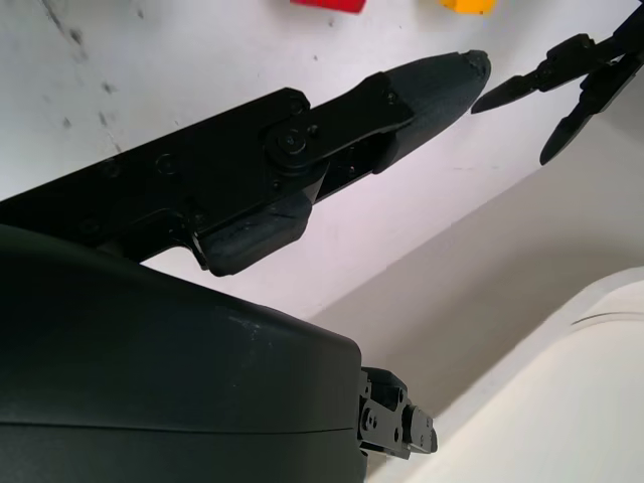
Pixel (601, 137) sits 41.1 inches from the camera.
The estimated depth of pixel (413, 17) from the camera is 12.9 inches.
From where the picture was taken, pixel (405, 308) is about 36.7 inches away.
Going straight from pixel (413, 17) to pixel (142, 52) covers 8.7 inches.
Pixel (142, 52) lies at roughly 8.7 inches from the camera.
In camera coordinates, pixel (428, 346) has a depth of 36.4 inches.
